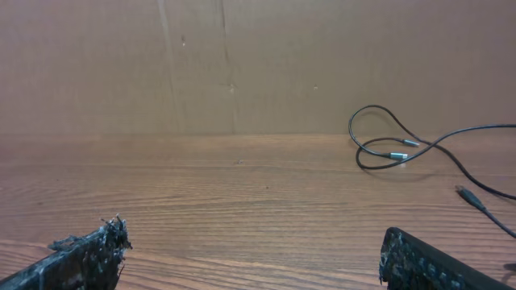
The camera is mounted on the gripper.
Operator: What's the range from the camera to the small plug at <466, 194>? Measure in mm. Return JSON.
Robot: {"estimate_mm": 378}
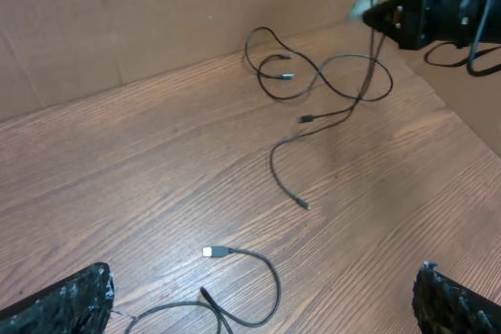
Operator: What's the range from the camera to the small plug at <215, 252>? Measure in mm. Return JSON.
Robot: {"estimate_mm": 518}
